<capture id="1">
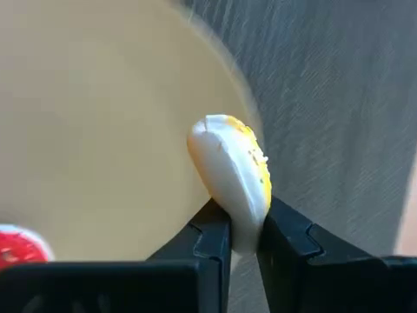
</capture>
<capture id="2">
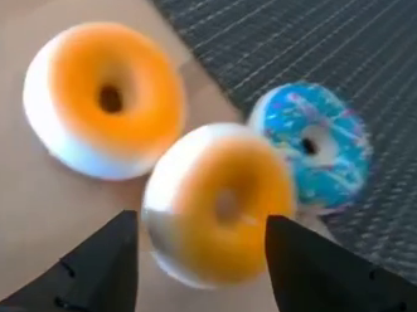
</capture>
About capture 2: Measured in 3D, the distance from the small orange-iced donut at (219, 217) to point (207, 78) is 70mm.
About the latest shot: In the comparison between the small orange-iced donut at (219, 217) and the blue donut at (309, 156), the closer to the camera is the small orange-iced donut.
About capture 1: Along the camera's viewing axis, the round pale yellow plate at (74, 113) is 148mm out.
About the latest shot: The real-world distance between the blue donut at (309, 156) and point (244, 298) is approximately 59mm.
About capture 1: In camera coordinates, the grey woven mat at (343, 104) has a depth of 227mm.
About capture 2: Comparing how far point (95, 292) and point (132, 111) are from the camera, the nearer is point (95, 292).
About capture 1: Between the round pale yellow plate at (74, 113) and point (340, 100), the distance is 194mm.
